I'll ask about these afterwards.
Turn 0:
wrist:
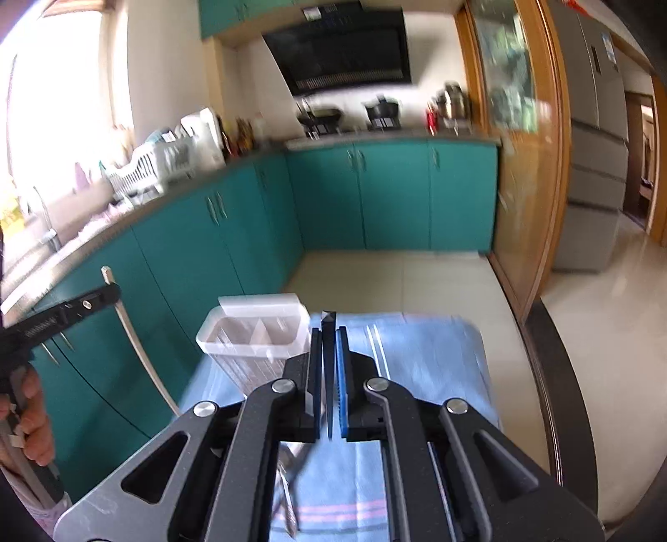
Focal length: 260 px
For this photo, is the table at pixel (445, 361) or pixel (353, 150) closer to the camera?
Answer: the table at pixel (445, 361)
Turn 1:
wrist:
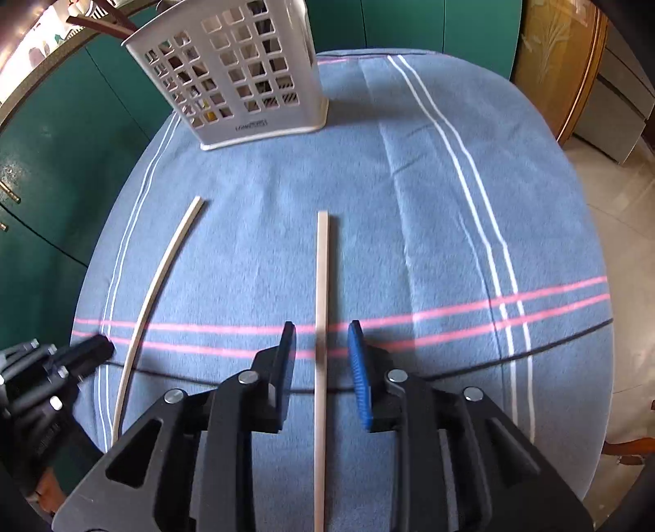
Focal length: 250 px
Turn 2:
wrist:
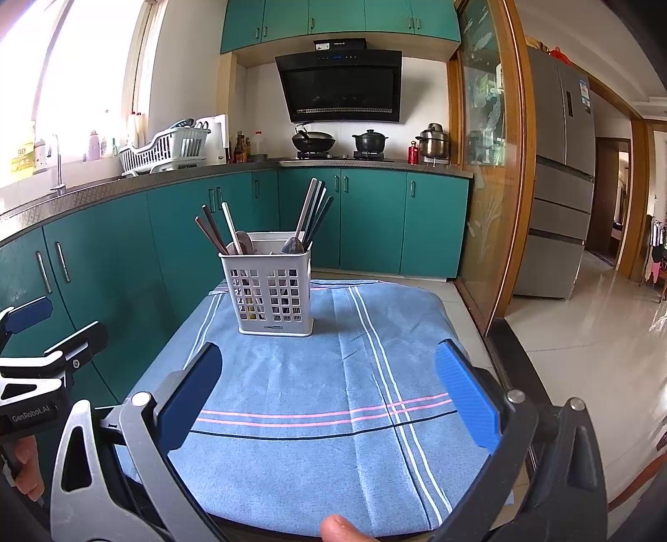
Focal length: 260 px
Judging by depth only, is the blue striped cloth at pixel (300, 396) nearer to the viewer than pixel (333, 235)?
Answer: yes
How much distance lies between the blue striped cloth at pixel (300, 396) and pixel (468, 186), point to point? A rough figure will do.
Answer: 1.6 m
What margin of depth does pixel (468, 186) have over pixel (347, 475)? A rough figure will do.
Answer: 1.2 m
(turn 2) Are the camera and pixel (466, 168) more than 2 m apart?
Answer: no
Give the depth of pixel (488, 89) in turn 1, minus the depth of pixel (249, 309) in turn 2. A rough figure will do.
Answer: -0.2 m
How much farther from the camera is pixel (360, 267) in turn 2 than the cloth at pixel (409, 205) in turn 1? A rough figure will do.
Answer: 1.6 m
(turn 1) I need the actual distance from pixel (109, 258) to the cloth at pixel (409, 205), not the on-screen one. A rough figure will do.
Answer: 0.3 m
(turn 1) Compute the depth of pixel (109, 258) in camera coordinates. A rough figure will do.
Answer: 0.2 m
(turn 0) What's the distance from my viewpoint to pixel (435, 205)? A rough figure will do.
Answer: 1.4 m
